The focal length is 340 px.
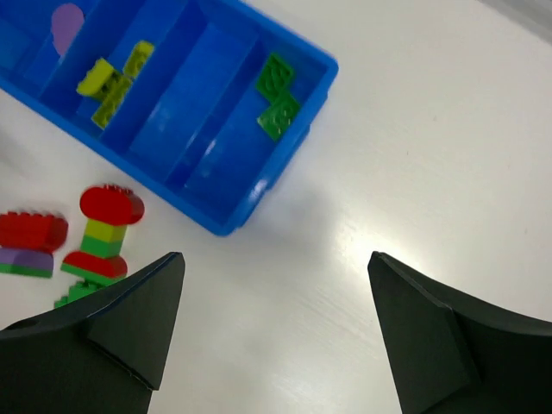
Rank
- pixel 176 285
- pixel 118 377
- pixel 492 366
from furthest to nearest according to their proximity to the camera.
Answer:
pixel 176 285 → pixel 118 377 → pixel 492 366

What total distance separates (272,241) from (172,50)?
0.785 ft

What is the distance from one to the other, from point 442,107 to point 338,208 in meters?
0.166

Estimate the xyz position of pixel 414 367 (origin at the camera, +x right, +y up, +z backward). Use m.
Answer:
(0.040, -0.048, -0.102)

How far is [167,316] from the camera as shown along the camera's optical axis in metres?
0.127

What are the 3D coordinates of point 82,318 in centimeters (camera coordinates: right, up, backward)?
(-4.6, -2.5, -7.7)

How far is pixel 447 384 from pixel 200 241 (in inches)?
13.73

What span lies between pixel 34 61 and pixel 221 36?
235 mm

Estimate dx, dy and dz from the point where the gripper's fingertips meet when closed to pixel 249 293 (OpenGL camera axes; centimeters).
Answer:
(-3.6, -7.5, -25.0)

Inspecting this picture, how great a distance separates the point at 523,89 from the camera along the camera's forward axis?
14.99 inches

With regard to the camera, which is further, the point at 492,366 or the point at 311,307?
the point at 311,307

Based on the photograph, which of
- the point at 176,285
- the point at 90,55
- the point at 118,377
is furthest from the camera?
the point at 90,55

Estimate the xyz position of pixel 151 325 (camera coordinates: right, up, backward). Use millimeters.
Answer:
(-43, -38, -111)

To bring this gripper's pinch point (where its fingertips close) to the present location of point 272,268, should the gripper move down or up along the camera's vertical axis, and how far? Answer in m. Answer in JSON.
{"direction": "down", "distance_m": 0.046}

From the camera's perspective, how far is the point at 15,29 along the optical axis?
37.6 cm

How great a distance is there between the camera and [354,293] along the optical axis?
0.392 m

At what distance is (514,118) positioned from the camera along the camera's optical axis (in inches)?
15.01

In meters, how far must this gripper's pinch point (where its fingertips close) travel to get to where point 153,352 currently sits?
0.060

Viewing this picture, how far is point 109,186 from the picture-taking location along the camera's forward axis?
0.384 m

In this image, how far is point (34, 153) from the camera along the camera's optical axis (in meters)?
0.415

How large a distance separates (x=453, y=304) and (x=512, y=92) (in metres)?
0.399

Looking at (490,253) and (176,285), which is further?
(490,253)

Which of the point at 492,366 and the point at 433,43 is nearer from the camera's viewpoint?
the point at 492,366

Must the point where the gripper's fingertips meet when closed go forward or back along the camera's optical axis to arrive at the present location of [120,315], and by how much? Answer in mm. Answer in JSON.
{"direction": "back", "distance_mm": 59}

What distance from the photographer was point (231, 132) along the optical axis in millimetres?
396

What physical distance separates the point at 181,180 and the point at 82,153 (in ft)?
0.461

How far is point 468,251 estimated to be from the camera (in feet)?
1.261
